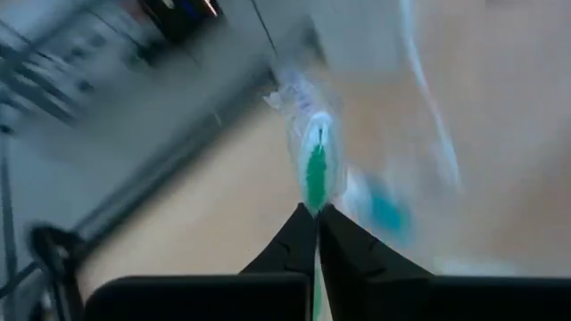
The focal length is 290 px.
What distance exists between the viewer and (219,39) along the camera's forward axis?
85.06 inches

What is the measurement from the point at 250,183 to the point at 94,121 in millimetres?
2306

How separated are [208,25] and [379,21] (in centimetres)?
231.4

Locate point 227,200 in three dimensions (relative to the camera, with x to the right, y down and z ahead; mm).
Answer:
(-72, 45, 349)

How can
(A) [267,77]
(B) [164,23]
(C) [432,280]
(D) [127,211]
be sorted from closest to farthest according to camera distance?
(C) [432,280] → (D) [127,211] → (A) [267,77] → (B) [164,23]

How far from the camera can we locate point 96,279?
0.35 m

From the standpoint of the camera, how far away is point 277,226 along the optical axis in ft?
1.02

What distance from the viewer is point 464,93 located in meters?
0.32

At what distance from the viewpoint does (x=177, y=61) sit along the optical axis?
86.84 inches

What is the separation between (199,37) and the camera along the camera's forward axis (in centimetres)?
227.6

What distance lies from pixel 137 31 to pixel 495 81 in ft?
8.86

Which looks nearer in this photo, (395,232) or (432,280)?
(432,280)

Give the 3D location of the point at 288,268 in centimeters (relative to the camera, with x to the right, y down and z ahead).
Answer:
(0.0, 2.2, 6.0)

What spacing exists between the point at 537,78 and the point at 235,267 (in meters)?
0.38

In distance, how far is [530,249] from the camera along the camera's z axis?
0.23 meters

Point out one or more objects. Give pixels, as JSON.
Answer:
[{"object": "green toothbrush", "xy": [315, 173]}]

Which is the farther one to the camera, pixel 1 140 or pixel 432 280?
pixel 1 140

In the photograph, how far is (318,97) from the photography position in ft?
1.26
